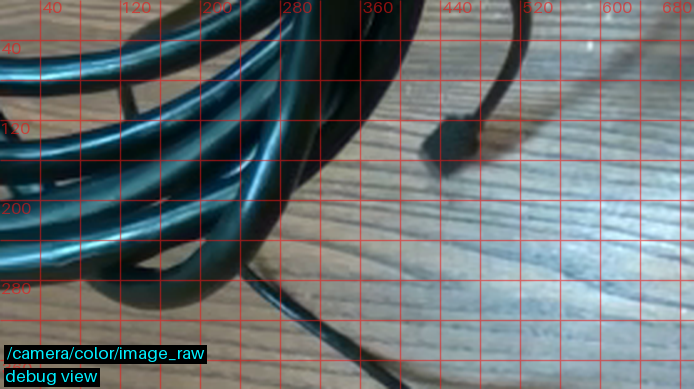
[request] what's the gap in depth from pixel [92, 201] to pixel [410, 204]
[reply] 197 mm
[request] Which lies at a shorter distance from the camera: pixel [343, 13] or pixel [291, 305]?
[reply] Pixel [343, 13]
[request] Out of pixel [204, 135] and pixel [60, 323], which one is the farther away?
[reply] Pixel [60, 323]
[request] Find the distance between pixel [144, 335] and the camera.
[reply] 352 mm
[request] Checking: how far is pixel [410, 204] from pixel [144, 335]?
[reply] 140 mm
